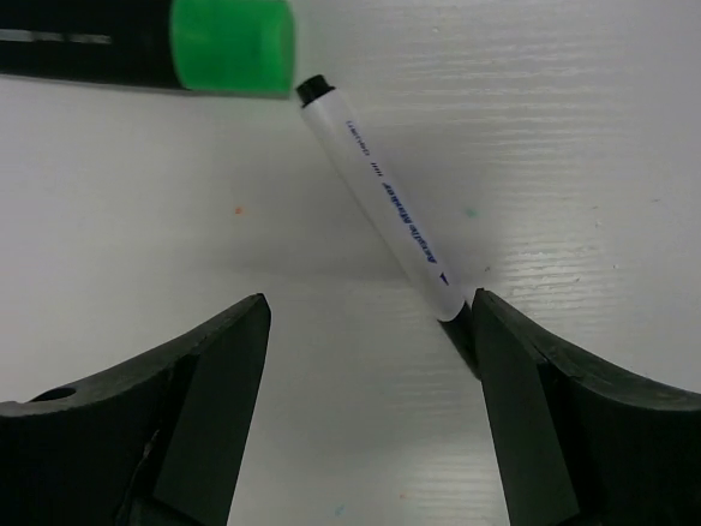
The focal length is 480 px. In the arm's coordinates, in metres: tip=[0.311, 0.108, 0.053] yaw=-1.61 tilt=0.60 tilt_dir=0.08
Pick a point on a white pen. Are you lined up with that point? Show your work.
White pen: at (327, 112)
Going straight down, the gripper lands at: (378, 272)
Gap right in the image ≈ -0.014 m
Gap up in the image ≈ 0.057 m
Image right, in the arm's axes = (cos(yaw), sin(yaw)) = (cos(-1.61), sin(-1.61)) = (-0.039, -0.999)
Image up, in the arm's axes = (-sin(yaw), cos(yaw)) = (0.999, -0.039)
Move = gap right × image right + gap up × image up = -0.014 × (-0.039, -0.999) + 0.057 × (0.999, -0.039) = (0.057, 0.012) m
Target = tip + move = (0.311, 0.108) + (0.057, 0.012) = (0.368, 0.120) m
Length of the move = √(0.057² + 0.012²) = 0.058 m
Lined up (within 0.02 m)? 0.058 ≥ 0.02, so no
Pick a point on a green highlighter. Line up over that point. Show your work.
Green highlighter: at (193, 42)
Going straight down, the gripper lands at: (378, 272)
Gap right in the image ≈ -0.049 m
Gap up in the image ≈ 0.078 m
Image right, in the arm's axes = (cos(yaw), sin(yaw)) = (cos(-1.61), sin(-1.61)) = (-0.039, -0.999)
Image up, in the arm's axes = (-sin(yaw), cos(yaw)) = (0.999, -0.039)
Move = gap right × image right + gap up × image up = -0.049 × (-0.039, -0.999) + 0.078 × (0.999, -0.039) = (0.080, 0.046) m
Target = tip + move = (0.311, 0.108) + (0.080, 0.046) = (0.391, 0.154) m
Length of the move = √(0.080² + 0.046²) = 0.092 m
Lined up before moving (within 0.02 m)? 0.092 ≥ 0.02, so no
